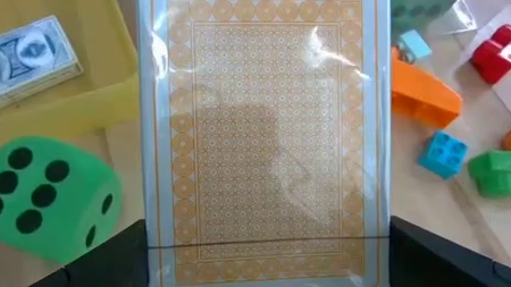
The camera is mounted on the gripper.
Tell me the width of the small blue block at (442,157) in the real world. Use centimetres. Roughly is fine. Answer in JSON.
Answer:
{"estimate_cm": 3}
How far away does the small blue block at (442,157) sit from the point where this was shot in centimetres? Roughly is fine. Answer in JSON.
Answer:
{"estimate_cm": 34}
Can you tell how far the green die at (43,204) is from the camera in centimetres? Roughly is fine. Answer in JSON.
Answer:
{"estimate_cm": 25}
